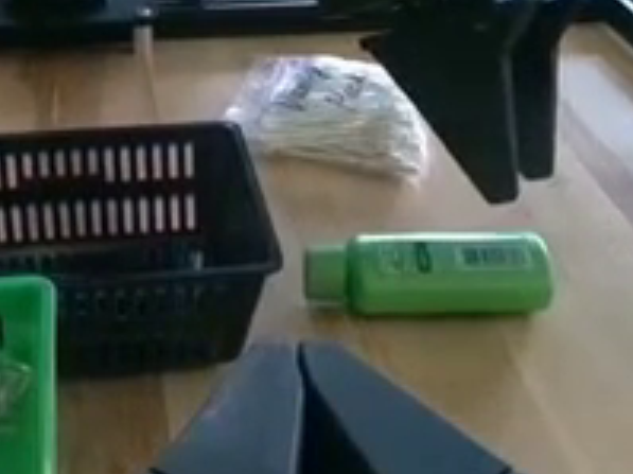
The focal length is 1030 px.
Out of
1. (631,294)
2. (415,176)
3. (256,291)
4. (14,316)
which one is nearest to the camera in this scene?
(14,316)

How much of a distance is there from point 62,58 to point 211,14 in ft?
0.333

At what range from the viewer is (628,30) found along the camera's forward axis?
2.232 ft

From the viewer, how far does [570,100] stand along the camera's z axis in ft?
1.978

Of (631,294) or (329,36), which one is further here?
(329,36)

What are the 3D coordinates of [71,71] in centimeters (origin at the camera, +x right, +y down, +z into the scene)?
(-14.8, -10.0, 60.7)

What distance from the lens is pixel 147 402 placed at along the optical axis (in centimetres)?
37.5

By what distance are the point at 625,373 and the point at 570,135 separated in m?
0.196

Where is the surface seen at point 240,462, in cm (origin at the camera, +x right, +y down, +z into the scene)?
(-0.6, 1.6, 7.5)

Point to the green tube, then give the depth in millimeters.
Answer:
(431,275), 415 millimeters

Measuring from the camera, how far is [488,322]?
0.426m

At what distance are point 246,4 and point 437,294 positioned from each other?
0.318 m

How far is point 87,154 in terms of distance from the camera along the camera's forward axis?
43.2 centimetres

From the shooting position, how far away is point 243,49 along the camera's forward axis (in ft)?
2.116

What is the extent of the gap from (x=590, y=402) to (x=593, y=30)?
367 mm

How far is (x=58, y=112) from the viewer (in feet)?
1.844

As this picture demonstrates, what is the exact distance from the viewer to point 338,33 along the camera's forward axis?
0.673 meters

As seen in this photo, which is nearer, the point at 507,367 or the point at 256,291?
the point at 256,291
